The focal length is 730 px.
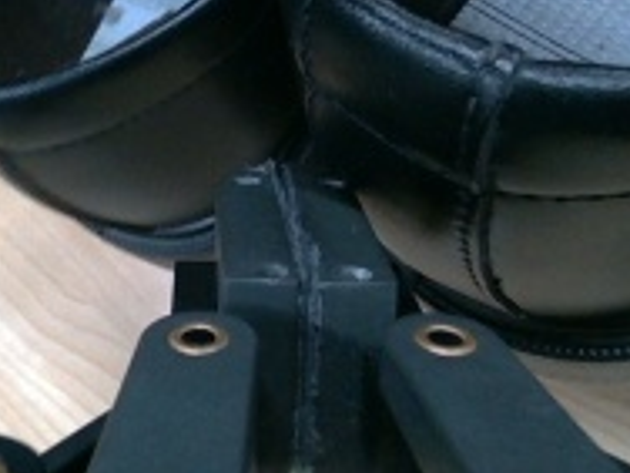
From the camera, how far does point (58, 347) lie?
0.969 ft

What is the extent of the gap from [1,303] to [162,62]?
0.782ft

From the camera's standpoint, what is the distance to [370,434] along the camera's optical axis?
8.3cm

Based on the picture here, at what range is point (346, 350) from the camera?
0.082 m

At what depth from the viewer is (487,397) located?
0.066 m

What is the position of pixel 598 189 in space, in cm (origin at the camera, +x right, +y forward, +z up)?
(2.8, 7.7, 0.5)

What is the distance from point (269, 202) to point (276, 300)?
0.019m

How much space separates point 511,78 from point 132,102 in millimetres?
69

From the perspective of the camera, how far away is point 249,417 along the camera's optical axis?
62 mm

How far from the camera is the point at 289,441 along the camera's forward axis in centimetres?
8.4

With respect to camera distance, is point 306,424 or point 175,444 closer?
point 175,444

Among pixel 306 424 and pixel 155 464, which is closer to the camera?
pixel 155 464

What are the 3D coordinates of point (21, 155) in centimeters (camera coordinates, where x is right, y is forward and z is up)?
(-5.1, 12.2, 1.4)

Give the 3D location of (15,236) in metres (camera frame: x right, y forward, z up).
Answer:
(-0.142, 0.331, 0.000)

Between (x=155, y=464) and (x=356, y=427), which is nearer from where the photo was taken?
(x=155, y=464)

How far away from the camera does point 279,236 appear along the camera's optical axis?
8.9 cm

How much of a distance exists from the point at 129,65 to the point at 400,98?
0.173 ft

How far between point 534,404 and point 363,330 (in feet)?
0.067

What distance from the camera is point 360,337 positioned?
8.2cm

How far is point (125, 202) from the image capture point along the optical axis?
14.0cm
